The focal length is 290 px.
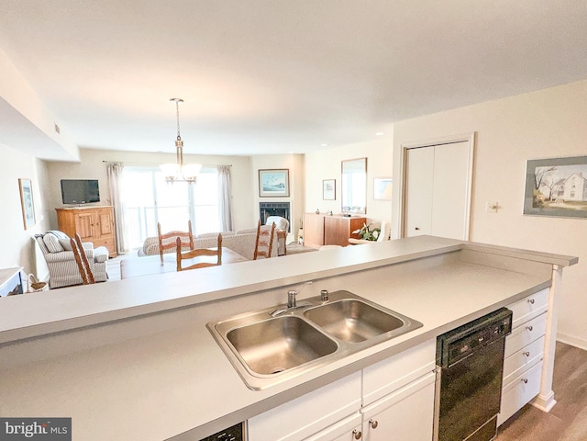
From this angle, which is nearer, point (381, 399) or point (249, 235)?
point (381, 399)

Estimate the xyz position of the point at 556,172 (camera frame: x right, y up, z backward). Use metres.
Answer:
(2.44, 0.45, -2.68)

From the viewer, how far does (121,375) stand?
922 millimetres

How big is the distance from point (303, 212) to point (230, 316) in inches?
261

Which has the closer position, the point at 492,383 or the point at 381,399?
the point at 381,399

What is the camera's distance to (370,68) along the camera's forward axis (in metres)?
2.23

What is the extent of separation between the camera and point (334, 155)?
6.79 metres

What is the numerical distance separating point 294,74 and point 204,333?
2.05 meters

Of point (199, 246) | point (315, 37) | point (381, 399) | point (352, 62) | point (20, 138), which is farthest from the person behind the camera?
point (199, 246)

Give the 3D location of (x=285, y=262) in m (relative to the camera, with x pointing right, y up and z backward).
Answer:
(-0.05, -0.26, -1.77)

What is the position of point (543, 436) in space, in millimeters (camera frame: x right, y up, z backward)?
(1471, -1271, -1697)

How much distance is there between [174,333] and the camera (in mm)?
1191

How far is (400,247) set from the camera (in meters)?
2.12

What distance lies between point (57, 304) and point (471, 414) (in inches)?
77.4

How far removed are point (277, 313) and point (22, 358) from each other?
919 mm

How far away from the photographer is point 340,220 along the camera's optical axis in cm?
609

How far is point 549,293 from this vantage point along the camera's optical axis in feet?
5.98

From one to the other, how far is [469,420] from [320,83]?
253 cm

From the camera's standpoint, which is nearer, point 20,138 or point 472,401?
point 472,401

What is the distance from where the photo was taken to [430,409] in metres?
1.30

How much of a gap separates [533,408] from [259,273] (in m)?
2.05

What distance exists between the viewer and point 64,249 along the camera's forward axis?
4.47 metres

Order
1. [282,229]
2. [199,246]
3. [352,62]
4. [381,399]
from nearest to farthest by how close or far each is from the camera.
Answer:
1. [381,399]
2. [352,62]
3. [199,246]
4. [282,229]
